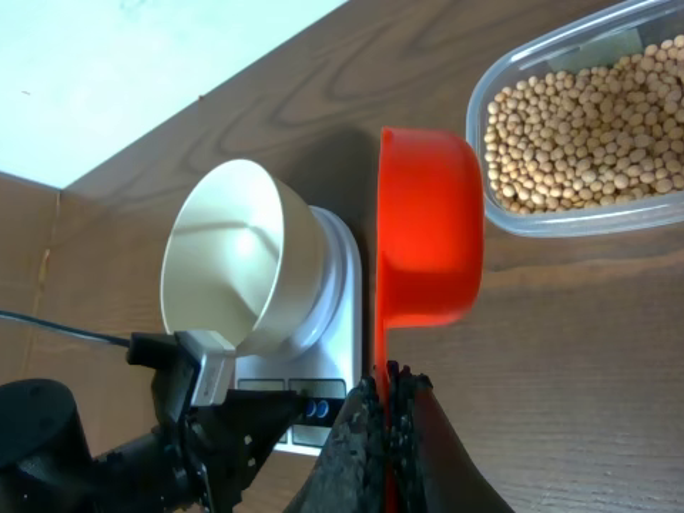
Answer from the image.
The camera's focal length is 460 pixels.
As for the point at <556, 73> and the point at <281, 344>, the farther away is the point at <281, 344>.
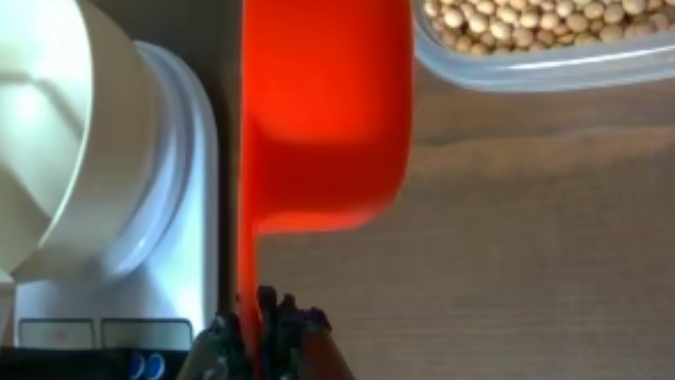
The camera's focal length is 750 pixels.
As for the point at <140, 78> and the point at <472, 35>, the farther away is the point at <140, 78>.
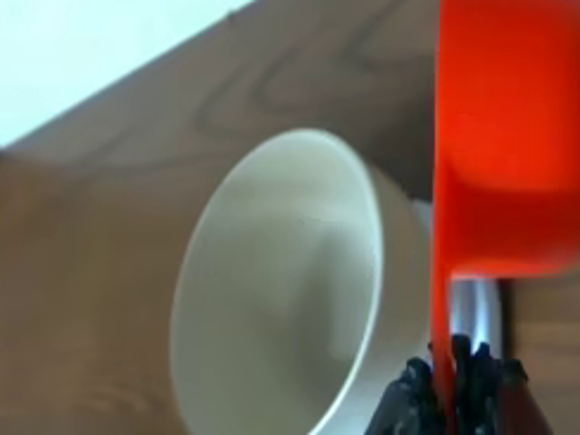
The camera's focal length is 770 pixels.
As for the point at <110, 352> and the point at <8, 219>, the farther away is the point at <8, 219>.
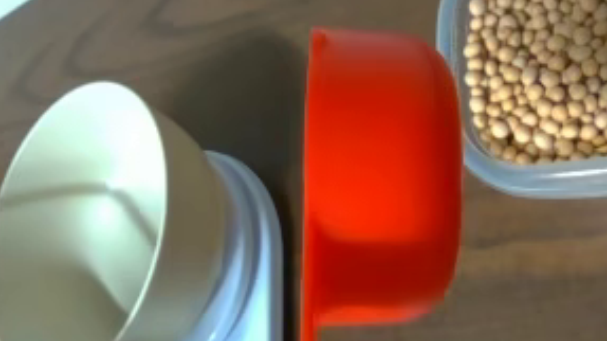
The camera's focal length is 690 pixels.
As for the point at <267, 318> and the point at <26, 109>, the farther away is the point at <26, 109>.
